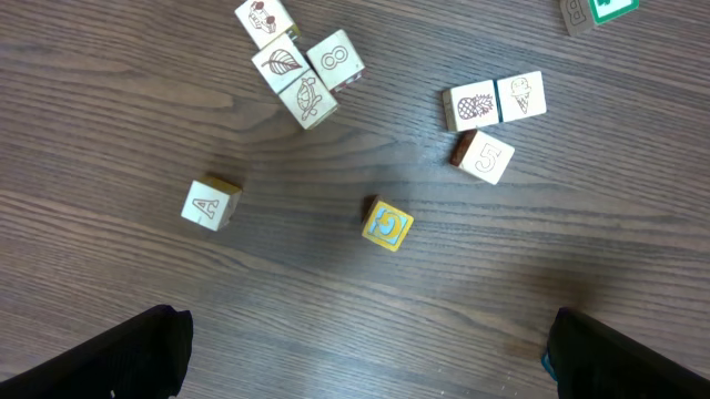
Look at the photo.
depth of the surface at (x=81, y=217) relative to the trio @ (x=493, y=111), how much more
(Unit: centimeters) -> 5.4
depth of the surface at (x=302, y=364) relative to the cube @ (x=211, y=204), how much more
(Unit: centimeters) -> 5.5
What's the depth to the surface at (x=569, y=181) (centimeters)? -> 28.6
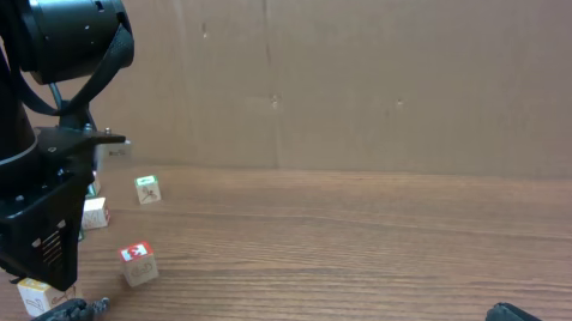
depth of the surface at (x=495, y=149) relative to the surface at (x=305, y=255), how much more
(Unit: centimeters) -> 13.2
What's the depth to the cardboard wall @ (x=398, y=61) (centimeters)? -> 55.0
